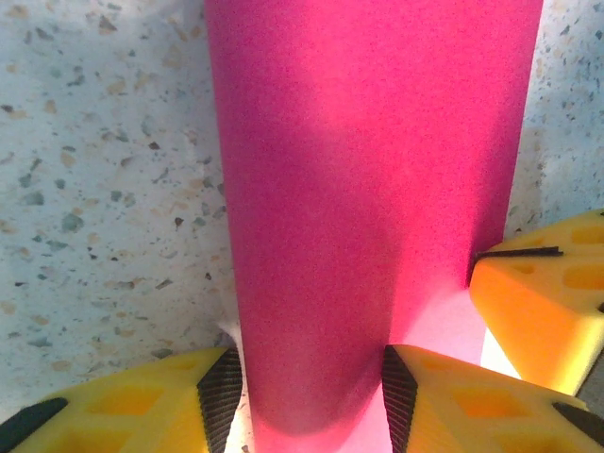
the paper at (368, 170) L/R of the gripper: right
Vertical direction from the tool axis to the paper at (368, 170) in wrist view: up
axial distance tip to the paper at (368, 170): 11 mm
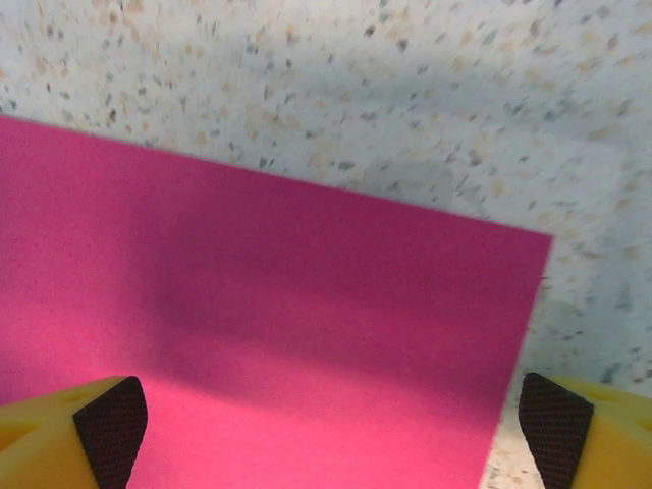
the sheet at (275, 336) L/R of the gripper: left
axial distance tip to the sheet at (275, 336): 16 mm
